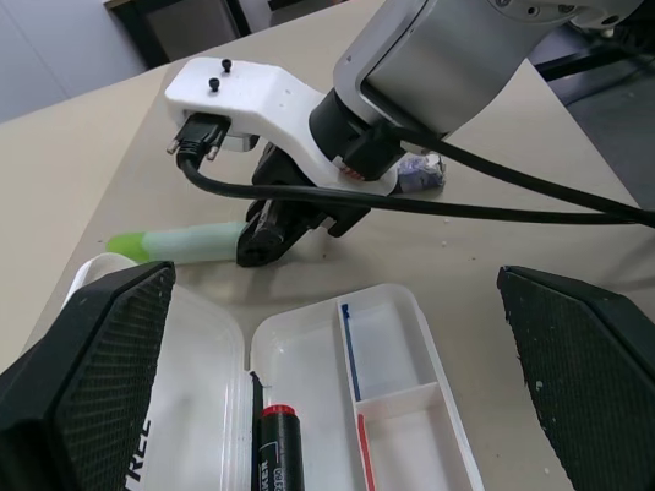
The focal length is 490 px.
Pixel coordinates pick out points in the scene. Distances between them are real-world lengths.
**Question:** Between the spot at (x=550, y=209) and the spot at (x=611, y=391), what's the distance?
**Answer:** Approximately 22.0 centimetres.

**Question:** the depth at the spot at (x=550, y=209)?
**Answer:** Approximately 26.8 centimetres.

**Question:** Of the spot at (x=289, y=457) and the spot at (x=283, y=181), which one is farther from the camera?
**Answer:** The spot at (x=283, y=181).

**Question:** Relative to the camera, is the spot at (x=15, y=266) nearer than the spot at (x=347, y=410)?
**Answer:** No.

**Question:** Estimate the distance from the camera to the spot at (x=438, y=123).
**Answer:** Approximately 21.6 centimetres.

**Question:** Depth of the spot at (x=611, y=391) from the viewer?
**Answer:** Approximately 6.9 centimetres.

**Question:** What's the distance between the spot at (x=438, y=123) and the spot at (x=283, y=181)?
**Answer:** Approximately 8.4 centimetres.

